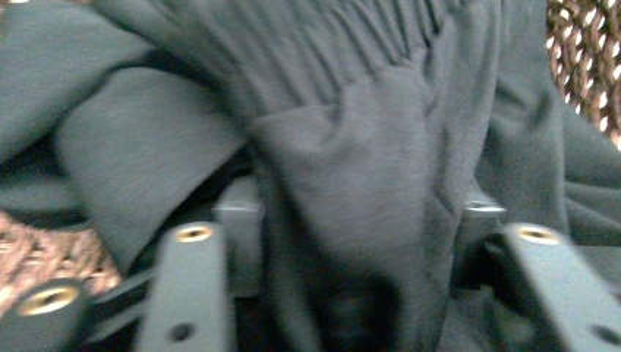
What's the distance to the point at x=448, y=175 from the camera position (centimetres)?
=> Roughly 8.3cm
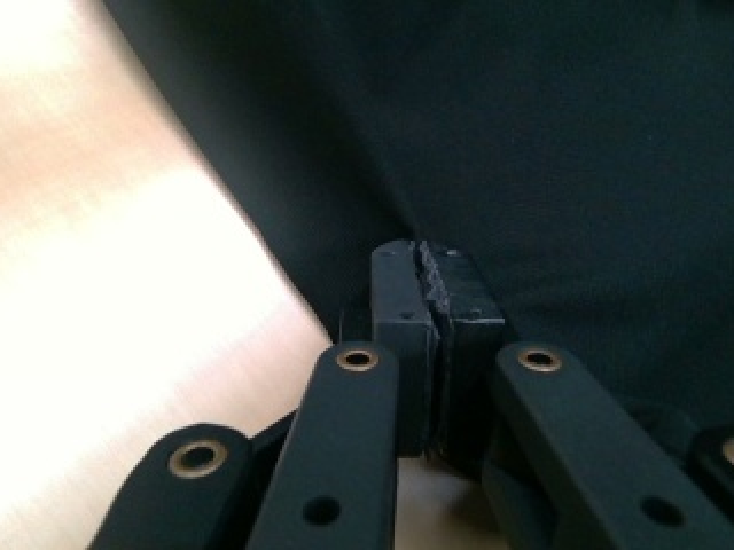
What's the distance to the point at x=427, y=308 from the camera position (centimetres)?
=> Roughly 9.0cm
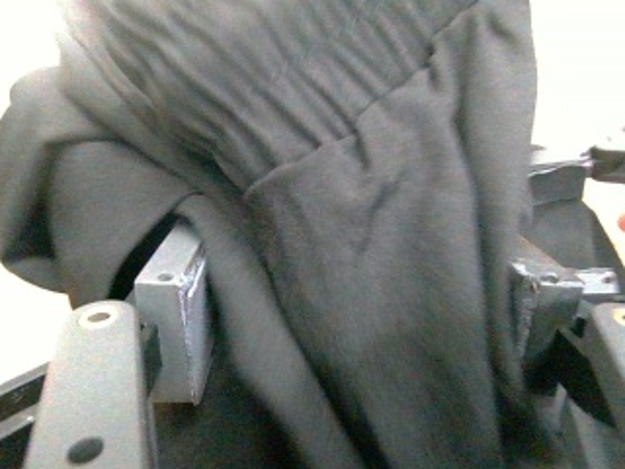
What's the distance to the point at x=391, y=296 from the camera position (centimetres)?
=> Roughly 7.4cm
